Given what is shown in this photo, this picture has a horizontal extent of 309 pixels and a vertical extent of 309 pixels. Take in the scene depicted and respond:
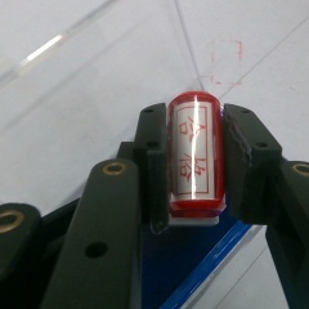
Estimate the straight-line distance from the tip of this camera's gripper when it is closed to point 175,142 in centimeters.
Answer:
0.5

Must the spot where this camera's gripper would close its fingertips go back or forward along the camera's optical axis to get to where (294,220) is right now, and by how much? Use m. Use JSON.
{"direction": "back", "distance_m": 0.040}

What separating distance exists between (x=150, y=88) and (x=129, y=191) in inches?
6.30

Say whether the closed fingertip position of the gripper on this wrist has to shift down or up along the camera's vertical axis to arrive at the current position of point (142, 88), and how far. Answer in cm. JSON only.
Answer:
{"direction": "up", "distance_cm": 4.7}

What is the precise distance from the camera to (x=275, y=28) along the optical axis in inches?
8.98

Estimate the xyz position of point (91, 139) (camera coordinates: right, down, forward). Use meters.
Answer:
(-0.045, -0.011, 0.208)

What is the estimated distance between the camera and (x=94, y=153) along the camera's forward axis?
0.20 meters

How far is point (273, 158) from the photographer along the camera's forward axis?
0.08m

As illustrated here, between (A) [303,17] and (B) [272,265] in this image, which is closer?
(B) [272,265]

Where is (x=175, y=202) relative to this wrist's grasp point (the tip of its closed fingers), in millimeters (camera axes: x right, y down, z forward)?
(-5, 22, -4)

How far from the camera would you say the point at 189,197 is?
0.332ft

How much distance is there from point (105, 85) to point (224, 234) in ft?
0.47

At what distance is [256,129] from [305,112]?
0.13 m

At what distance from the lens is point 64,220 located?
7.9 centimetres

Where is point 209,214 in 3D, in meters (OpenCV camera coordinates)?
(0.021, 0.023, 0.104)

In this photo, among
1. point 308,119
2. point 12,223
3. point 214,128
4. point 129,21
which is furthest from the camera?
point 129,21

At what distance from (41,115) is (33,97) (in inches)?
0.76

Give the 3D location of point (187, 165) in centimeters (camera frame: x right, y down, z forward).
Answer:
(1.2, 0.4, 10.4)

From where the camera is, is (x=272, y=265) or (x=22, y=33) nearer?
(x=272, y=265)

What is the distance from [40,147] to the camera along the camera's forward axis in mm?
210

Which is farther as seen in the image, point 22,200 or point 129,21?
point 129,21

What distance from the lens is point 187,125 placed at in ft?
0.35

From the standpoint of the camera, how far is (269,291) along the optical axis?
160 millimetres

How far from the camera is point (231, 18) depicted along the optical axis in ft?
0.78

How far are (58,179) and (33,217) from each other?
0.14 metres

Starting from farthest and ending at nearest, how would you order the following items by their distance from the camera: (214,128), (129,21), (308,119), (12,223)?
(129,21) → (308,119) → (214,128) → (12,223)

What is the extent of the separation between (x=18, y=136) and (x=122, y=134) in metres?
0.08
